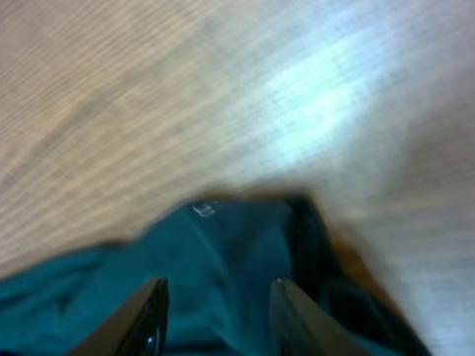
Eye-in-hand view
wrist frame vert delta from the gripper axis to the dark garment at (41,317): down by 15cm
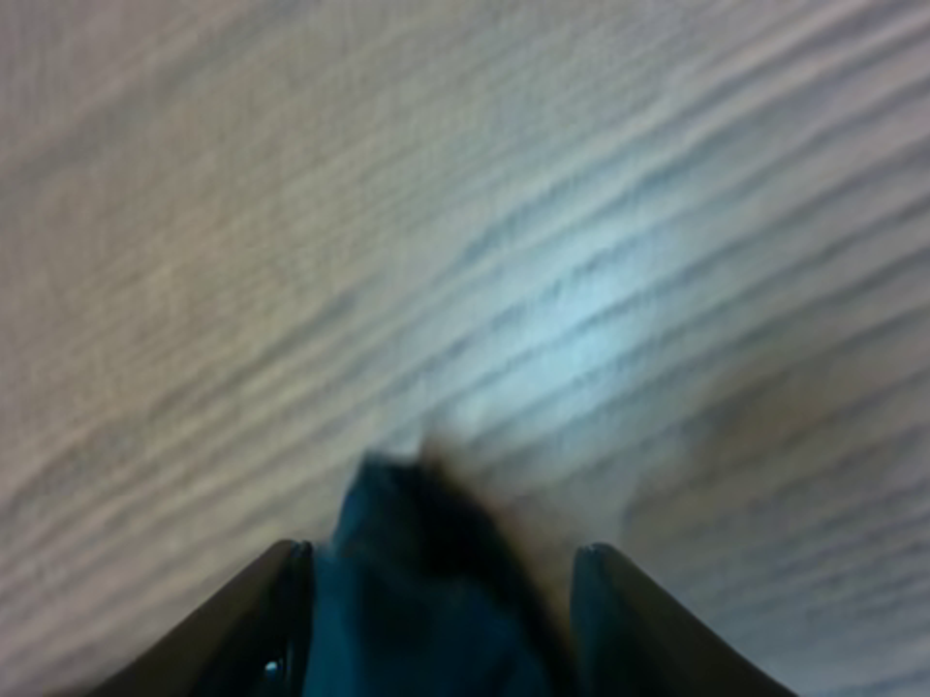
wrist frame vert delta from the gripper axis to the dark garment at (400,612): down by 4cm
